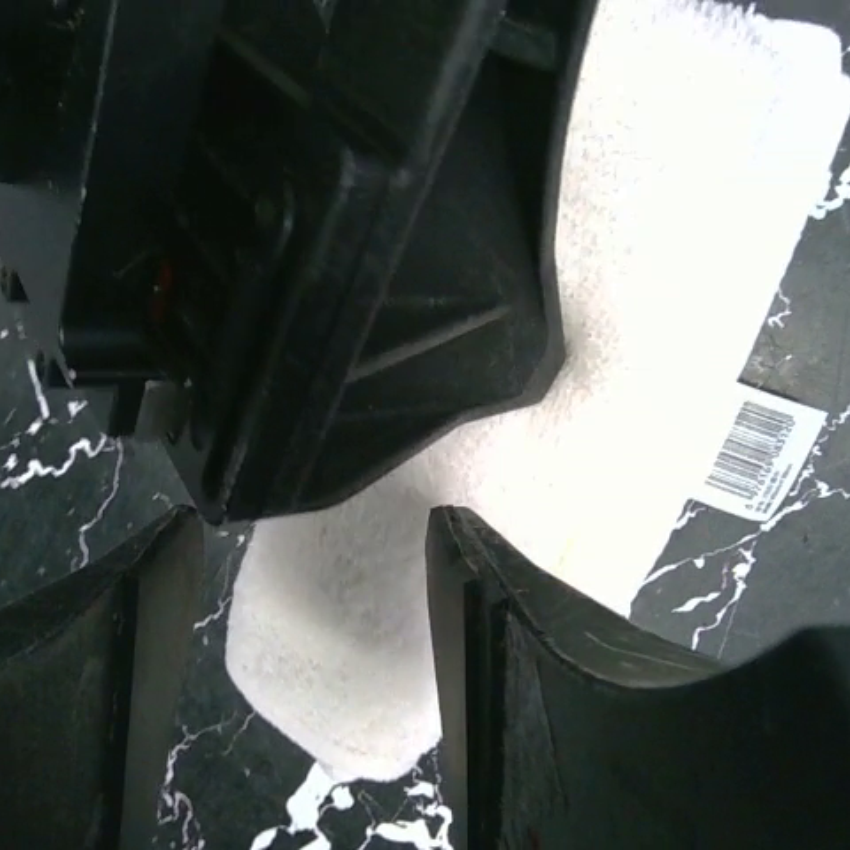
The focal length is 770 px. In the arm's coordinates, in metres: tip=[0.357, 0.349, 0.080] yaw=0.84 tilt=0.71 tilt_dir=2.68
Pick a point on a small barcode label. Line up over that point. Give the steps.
Small barcode label: at (774, 434)
Spot straight below the gripper: (371, 451)
Gap right in the image ≈ 0.101 m
Gap up in the image ≈ 0.009 m
Image right, in the arm's axes = (cos(yaw), sin(yaw)) = (cos(0.84), sin(0.84)) = (0.667, 0.745)
Image up, in the arm's axes = (-sin(yaw), cos(yaw)) = (-0.745, 0.667)
Move = gap right · image right + gap up · image up = 0.101 · (0.667, 0.745) + 0.009 · (-0.745, 0.667) = (0.061, 0.081) m
Target = tip + move = (0.357, 0.349) + (0.061, 0.081) = (0.418, 0.430) m
Length of the move = √(0.061² + 0.081²) = 0.101 m
Lined up already (within 0.02 m)? 0.101 ≥ 0.02, so no
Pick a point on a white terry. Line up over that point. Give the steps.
White terry: at (587, 496)
Spot straight below the gripper: (371, 451)
Gap right in the image ≈ 0.055 m
Gap up in the image ≈ -0.003 m
Image right, in the arm's axes = (cos(yaw), sin(yaw)) = (cos(0.84), sin(0.84)) = (0.667, 0.745)
Image up, in the arm's axes = (-sin(yaw), cos(yaw)) = (-0.745, 0.667)
Move = gap right · image right + gap up · image up = 0.055 · (0.667, 0.745) + (-0.003) · (-0.745, 0.667) = (0.039, 0.039) m
Target = tip + move = (0.357, 0.349) + (0.039, 0.039) = (0.396, 0.388) m
Length of the move = √(0.039² + 0.039²) = 0.055 m
Lined up already (within 0.02 m)? 0.055 ≥ 0.02, so no
